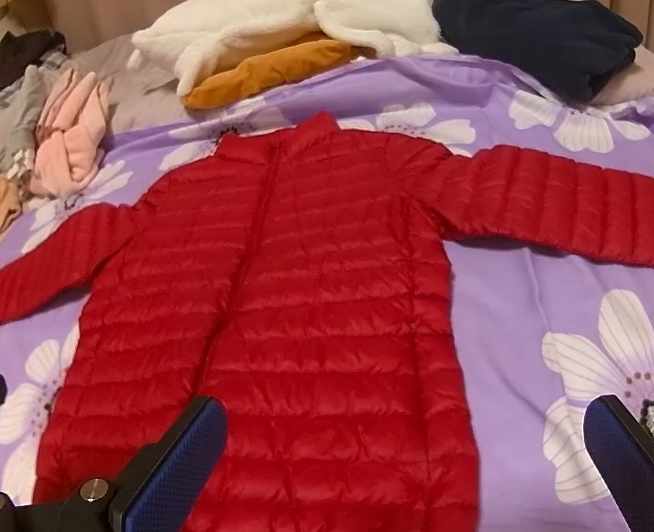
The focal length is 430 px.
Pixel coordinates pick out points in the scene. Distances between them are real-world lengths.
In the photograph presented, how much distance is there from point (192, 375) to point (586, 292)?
33.5cm

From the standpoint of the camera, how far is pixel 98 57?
114.1 centimetres

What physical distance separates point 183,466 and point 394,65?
0.59 m

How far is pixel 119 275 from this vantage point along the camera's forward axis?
0.46 meters

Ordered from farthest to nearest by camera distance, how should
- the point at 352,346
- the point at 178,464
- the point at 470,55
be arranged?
1. the point at 470,55
2. the point at 352,346
3. the point at 178,464

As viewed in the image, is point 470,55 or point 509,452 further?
point 470,55

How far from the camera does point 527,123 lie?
50.4cm

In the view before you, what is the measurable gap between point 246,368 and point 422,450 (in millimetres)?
154

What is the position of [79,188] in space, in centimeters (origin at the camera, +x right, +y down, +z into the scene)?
(-48.4, -14.7, 71.9)

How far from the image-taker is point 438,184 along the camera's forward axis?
0.43 metres

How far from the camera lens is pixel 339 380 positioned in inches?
12.32

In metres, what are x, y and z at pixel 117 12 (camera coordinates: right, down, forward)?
(-0.816, -0.911, 1.238)

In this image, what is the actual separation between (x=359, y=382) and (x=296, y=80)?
0.49 m

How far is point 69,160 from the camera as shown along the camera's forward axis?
715 mm

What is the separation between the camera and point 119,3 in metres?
1.21

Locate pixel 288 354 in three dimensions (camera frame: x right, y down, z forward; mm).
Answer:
(-32, 70, 338)

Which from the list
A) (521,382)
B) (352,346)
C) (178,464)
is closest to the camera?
(178,464)

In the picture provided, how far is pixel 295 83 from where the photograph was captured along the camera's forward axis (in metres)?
0.62

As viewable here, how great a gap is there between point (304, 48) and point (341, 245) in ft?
1.20

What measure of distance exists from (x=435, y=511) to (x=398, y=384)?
3.85 inches

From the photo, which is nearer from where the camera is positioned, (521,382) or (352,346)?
(521,382)

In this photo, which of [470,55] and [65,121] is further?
[65,121]

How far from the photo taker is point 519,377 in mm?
277
